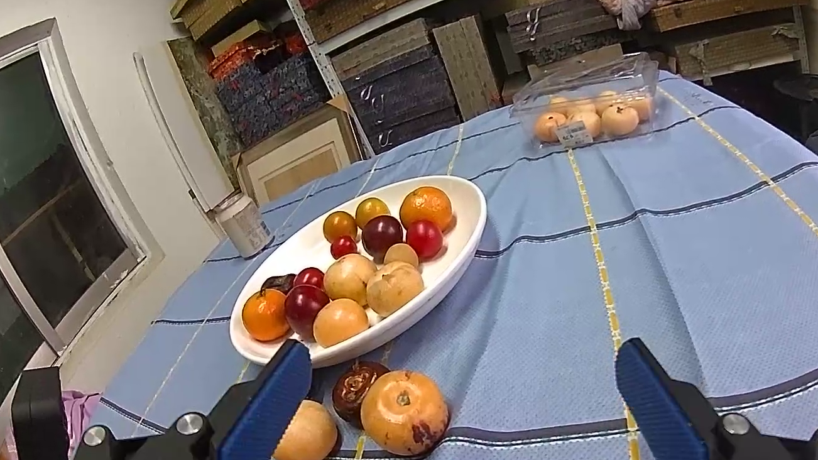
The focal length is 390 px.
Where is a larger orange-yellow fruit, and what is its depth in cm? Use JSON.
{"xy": [428, 202], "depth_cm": 34.2}
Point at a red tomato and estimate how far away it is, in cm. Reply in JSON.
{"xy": [424, 235], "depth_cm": 31.9}
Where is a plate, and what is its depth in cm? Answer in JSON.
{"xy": [302, 250], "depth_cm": 41.6}
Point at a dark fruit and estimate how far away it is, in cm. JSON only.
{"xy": [382, 230], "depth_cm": 34.0}
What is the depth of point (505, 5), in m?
1.22
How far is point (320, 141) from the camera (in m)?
1.42
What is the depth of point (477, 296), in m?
0.28
